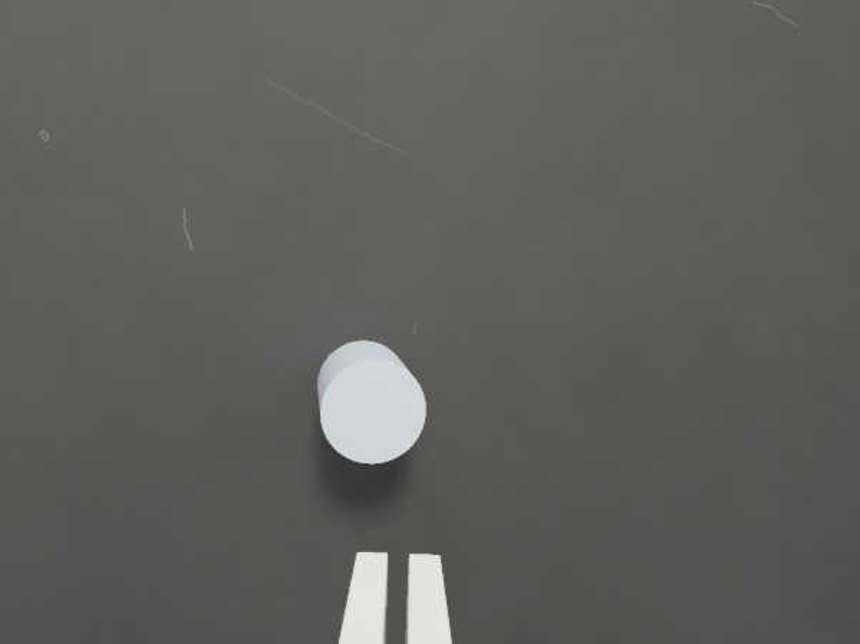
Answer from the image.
Are the jaws nearer the cap or the spot at (x=501, y=496)? the cap
Would the gripper have to move left or right to meet the spot at (x=672, y=587)? right
What distance lies between the spot at (x=297, y=106) and the tips of the gripper? Roughly is fine. around 5 inches
remaining end effector advance to the spot at (x=672, y=587)? Roughly is fine. around 3 inches
